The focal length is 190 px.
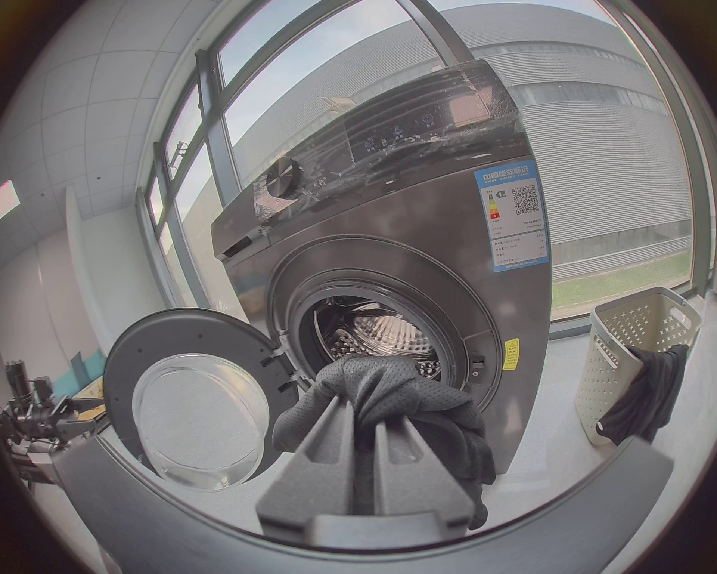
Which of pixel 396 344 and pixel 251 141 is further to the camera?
pixel 251 141

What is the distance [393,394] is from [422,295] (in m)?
0.199

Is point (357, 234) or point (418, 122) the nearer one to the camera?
point (418, 122)

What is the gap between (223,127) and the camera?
3.407ft

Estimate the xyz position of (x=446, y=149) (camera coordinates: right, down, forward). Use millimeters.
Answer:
(88, -139, 161)

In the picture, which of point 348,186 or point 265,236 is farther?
point 265,236

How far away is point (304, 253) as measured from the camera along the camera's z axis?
292mm

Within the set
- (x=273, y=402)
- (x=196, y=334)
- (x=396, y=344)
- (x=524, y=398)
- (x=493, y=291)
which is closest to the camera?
(x=493, y=291)

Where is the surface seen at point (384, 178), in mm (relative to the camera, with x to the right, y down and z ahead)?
(28, -120, 200)

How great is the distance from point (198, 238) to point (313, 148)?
223.2cm

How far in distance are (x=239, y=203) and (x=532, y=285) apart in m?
0.473

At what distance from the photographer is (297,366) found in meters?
0.440

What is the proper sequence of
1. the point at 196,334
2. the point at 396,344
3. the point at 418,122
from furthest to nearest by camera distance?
the point at 396,344
the point at 196,334
the point at 418,122

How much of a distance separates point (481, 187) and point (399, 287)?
0.157 meters

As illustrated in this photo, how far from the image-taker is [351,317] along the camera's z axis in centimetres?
71.3

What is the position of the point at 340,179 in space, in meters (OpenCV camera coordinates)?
(-0.023, -0.128, 0.216)

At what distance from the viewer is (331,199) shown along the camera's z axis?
23.4cm

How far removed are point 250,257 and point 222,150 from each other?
1.417 metres

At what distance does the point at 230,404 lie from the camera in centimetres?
28.7

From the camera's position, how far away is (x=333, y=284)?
0.298m

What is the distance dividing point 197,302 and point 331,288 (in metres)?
2.588

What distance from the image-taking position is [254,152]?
41.33 inches

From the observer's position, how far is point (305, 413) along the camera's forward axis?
0.093m
